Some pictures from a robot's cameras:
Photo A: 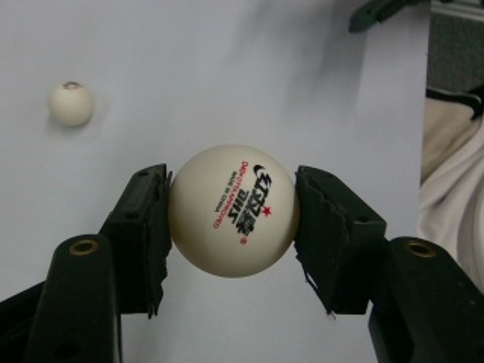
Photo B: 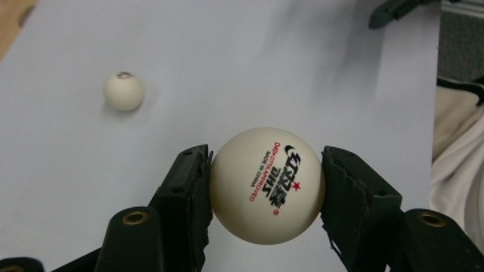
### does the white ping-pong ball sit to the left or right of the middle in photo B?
left

